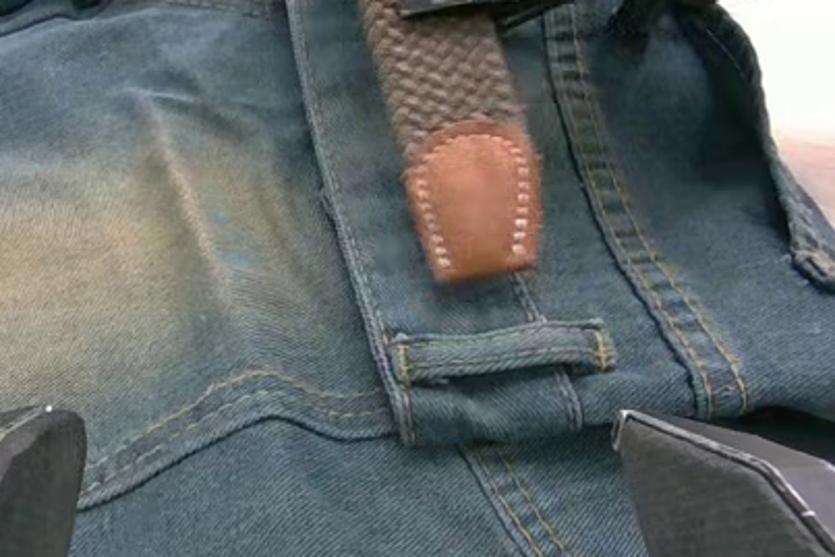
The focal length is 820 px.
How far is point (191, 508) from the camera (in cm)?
18.7
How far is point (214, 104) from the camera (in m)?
0.254
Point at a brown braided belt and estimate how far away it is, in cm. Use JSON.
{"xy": [471, 162], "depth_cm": 19.2}
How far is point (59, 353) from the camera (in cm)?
21.4
